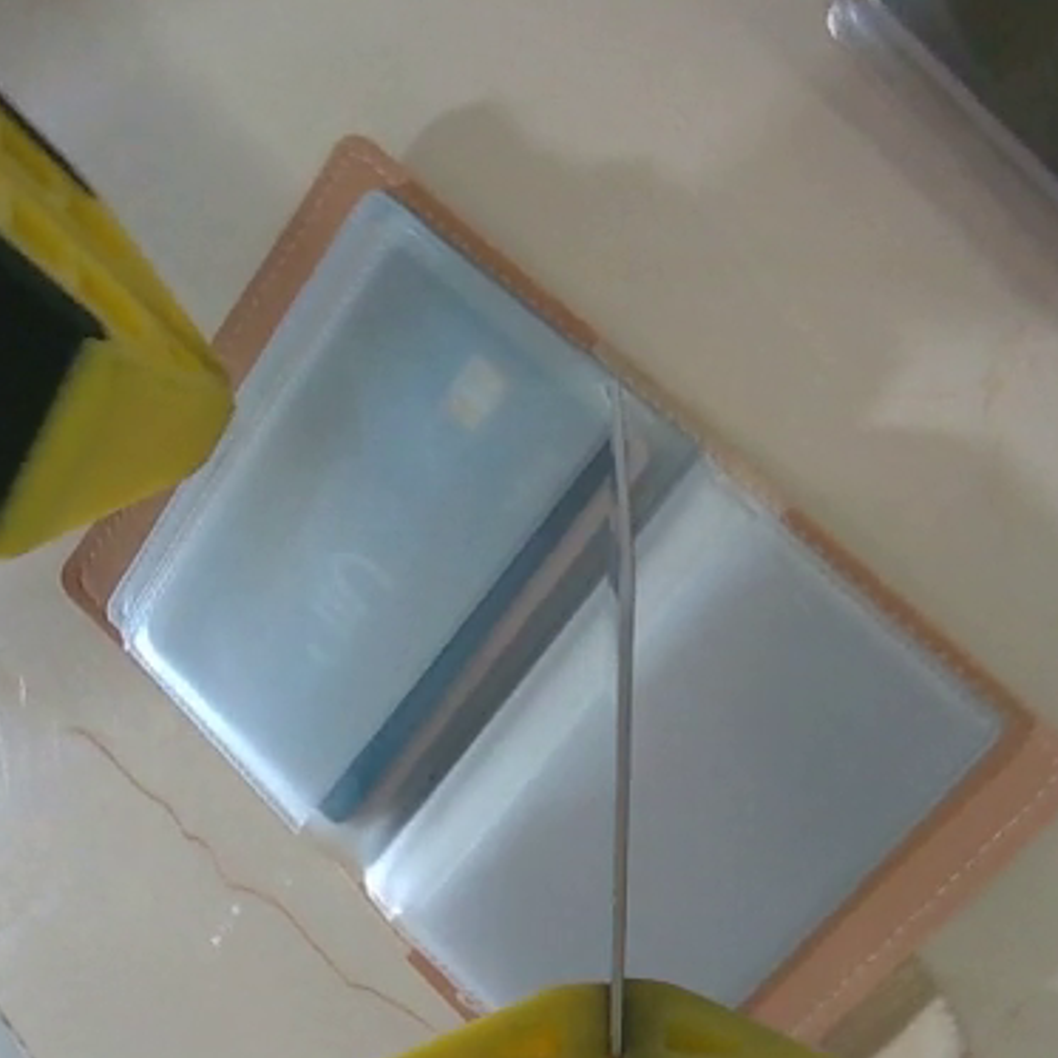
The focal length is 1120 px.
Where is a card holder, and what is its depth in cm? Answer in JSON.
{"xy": [370, 602], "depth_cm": 19.0}
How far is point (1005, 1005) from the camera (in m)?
0.169
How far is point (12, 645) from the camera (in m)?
0.232
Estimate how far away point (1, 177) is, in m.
0.138
